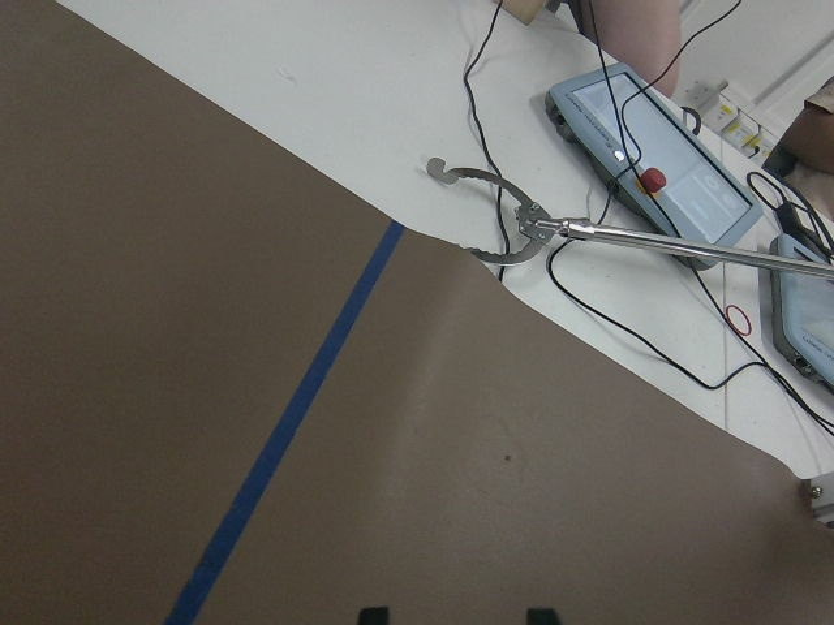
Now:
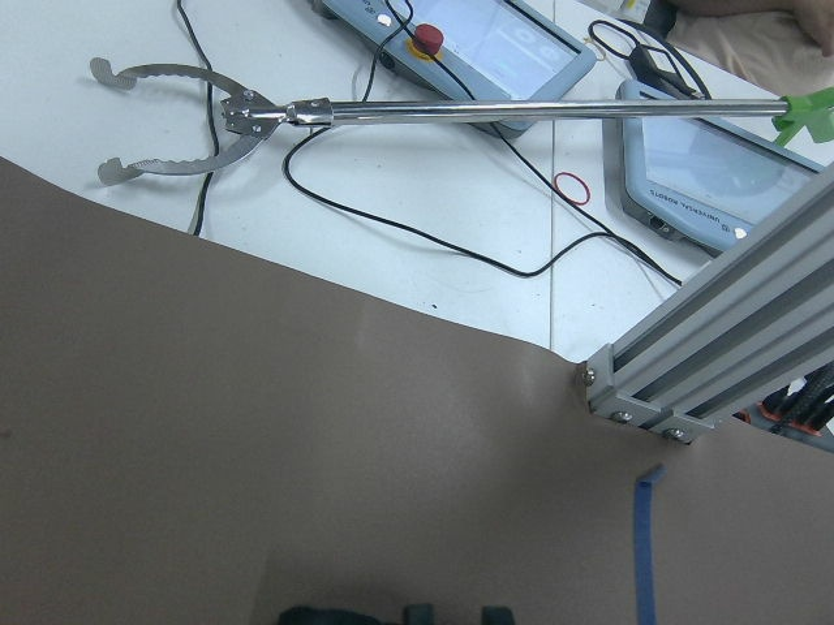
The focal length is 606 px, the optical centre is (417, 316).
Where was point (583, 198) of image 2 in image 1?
[746, 330]
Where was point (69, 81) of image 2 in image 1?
[410, 169]
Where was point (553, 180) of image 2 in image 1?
[725, 310]
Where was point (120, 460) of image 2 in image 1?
[567, 489]
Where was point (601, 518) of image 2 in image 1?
[822, 595]
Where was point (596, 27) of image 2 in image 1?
[752, 178]
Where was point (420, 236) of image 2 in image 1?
[639, 339]
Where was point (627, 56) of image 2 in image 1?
[775, 208]
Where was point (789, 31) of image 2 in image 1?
out of view
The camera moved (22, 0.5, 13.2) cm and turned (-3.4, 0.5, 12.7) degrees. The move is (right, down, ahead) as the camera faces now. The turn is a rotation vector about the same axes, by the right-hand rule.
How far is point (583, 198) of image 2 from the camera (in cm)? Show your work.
In image 1: (746, 330)
Lens distortion: small
With the camera's turn undone = (746, 330) rotated by (3.4, -0.5, -12.7) degrees = (732, 222)
Disparity in x = 732 − 583 = 149 px
Pixels from centre = 732 − 417 = 315 px
Depth = (focal length × move right − pixels from centre × move ahead) ÷ disparity = (606 × 22 − 315 × 13.2) ÷ 149 = (13332 − 4158) ÷ 149 = 9174 ÷ 149 = 61.6 cm
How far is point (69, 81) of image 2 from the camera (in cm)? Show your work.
In image 1: (410, 169)
Lens distortion: small
With the camera's turn undone = (410, 169) rotated by (3.4, -0.5, -12.7) degrees = (368, 136)
Disparity in x = 368 − 69 = 299 px
Pixels from centre = 368 − 417 = -49 px
Depth = (focal length × move right − pixels from centre × move ahead) ÷ disparity = (606 × 22 − (-49) × 13.2) ÷ 299 = (13332 − (-646.8)) ÷ 299 = 13978.8 ÷ 299 = 46.8 cm
